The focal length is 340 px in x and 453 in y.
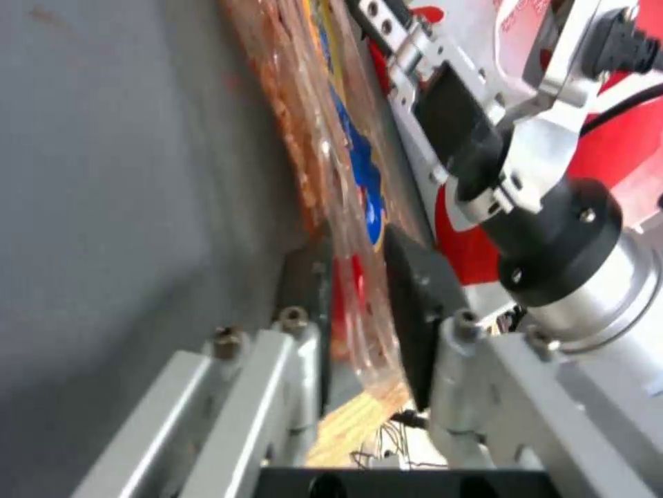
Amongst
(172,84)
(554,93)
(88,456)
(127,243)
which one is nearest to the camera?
(88,456)

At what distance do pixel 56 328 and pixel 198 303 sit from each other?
40 millimetres

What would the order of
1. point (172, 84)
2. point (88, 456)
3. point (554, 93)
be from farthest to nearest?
point (554, 93) → point (172, 84) → point (88, 456)

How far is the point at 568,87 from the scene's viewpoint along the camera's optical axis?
0.534 feet

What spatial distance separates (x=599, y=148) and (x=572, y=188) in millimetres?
106

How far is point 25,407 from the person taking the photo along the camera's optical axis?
7.2 cm

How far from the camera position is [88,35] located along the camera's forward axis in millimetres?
108

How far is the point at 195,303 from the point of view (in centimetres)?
11.2

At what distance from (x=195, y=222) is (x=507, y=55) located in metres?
0.32

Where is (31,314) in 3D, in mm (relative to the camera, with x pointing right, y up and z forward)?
(-69, -11, 77)

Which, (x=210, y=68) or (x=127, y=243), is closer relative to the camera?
(x=127, y=243)

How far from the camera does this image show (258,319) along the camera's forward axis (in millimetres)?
134

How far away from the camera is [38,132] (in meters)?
0.09

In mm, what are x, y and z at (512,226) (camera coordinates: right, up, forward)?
(108, 12, 199)

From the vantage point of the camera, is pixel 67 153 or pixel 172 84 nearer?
pixel 67 153

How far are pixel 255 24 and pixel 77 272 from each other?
115 mm

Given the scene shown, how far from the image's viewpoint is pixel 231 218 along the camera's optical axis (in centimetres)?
13.7

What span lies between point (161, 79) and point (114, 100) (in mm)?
23

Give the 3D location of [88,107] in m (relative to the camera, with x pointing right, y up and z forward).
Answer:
(-0.074, 0.033, 0.101)

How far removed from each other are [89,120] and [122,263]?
35 mm

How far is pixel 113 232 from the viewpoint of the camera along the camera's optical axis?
0.10 m

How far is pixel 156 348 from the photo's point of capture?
0.10 m

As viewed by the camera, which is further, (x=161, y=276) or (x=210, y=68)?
(x=210, y=68)
